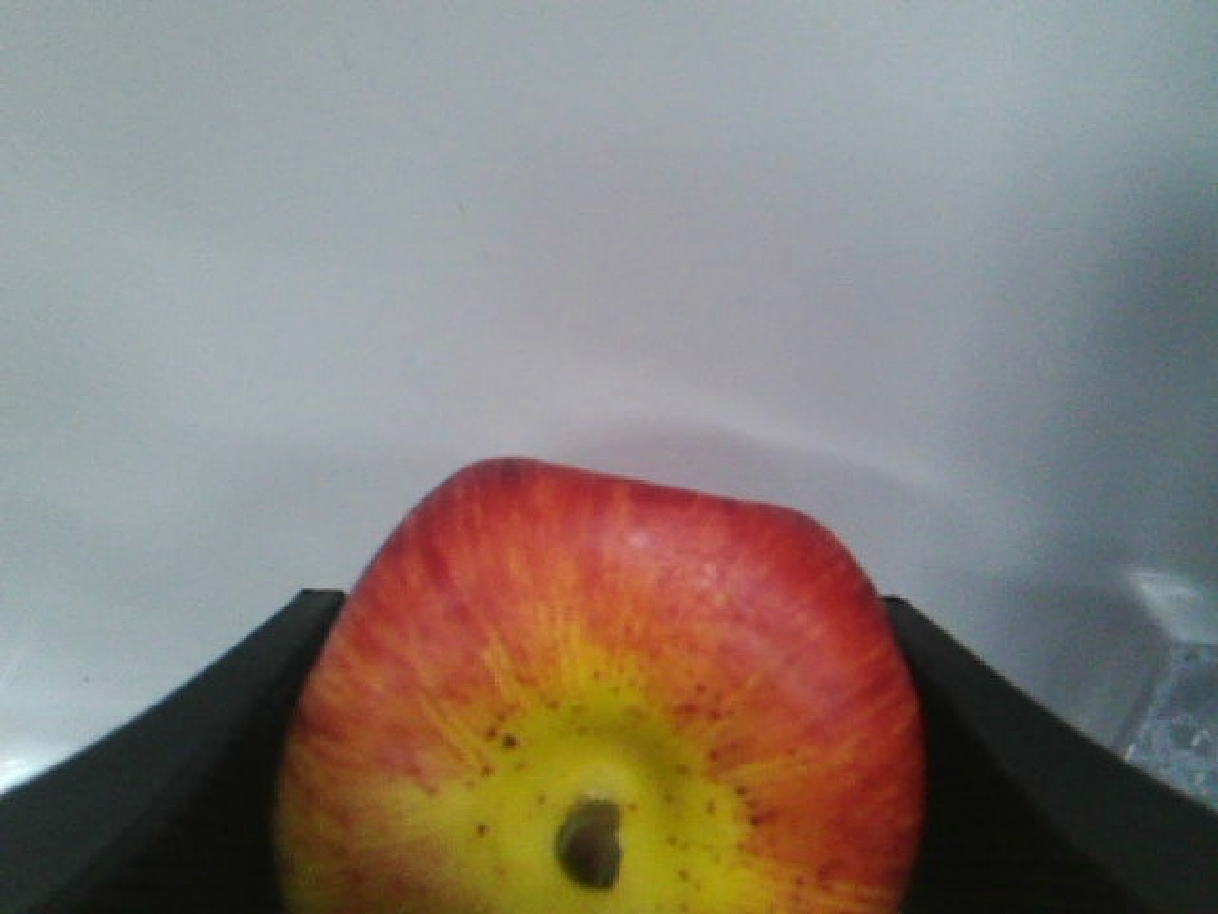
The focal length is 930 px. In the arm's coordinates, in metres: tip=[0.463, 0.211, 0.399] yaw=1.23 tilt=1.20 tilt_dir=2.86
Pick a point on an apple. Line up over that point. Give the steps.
Apple: pixel (594, 690)
Where the gripper would land: (607, 666)
Gap right in the picture ≈ 0.002 m
Gap up in the picture ≈ -0.021 m
Picture right, in the arm's axes = (cos(yaw), sin(yaw)) = (cos(1.23), sin(1.23)) = (0.334, 0.942)
Picture up, in the arm's axes = (-sin(yaw), cos(yaw)) = (-0.942, 0.334)
Move = gap right × picture right + gap up × picture up = 0.002 × (0.334, 0.942) + (-0.021) × (-0.942, 0.334) = (0.020, -0.005) m
Goal = tip + move = (0.463, 0.211) + (0.020, -0.005) = (0.483, 0.206) m
Distance to move = √(0.020² + (-0.005)²) = 0.021 m
Lined up to begin with (within 0.02 m)? 0.021 ≥ 0.02, so no
